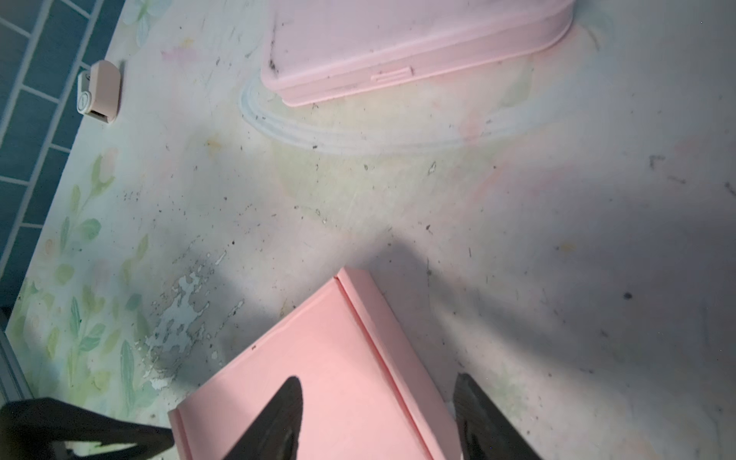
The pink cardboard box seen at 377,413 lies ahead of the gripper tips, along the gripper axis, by 0.016 m.
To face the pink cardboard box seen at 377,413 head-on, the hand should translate 0.002 m to the right and 0.039 m down.
